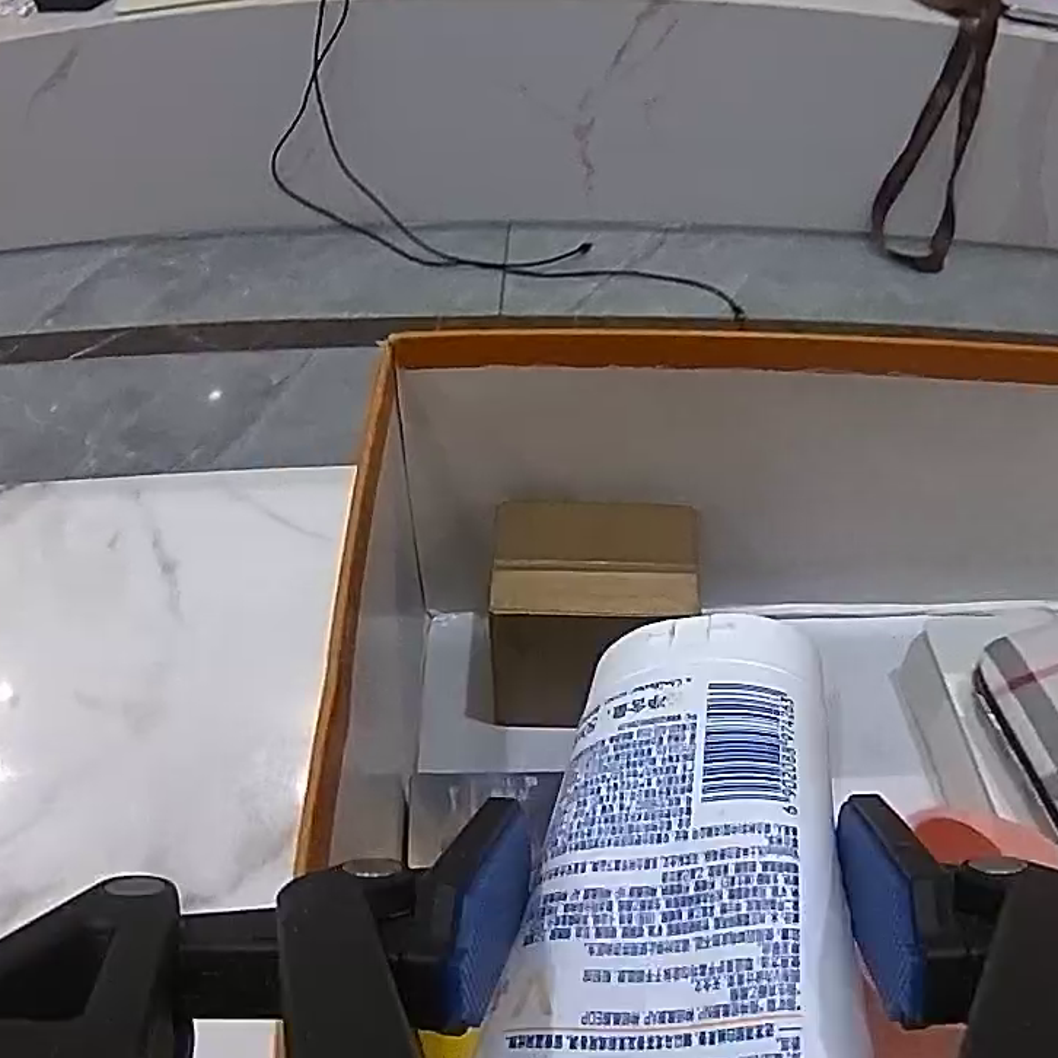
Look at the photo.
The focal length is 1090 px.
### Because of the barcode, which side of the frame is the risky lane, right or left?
right

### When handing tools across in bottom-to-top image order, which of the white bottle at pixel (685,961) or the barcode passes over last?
the barcode

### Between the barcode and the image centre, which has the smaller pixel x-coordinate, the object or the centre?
the centre

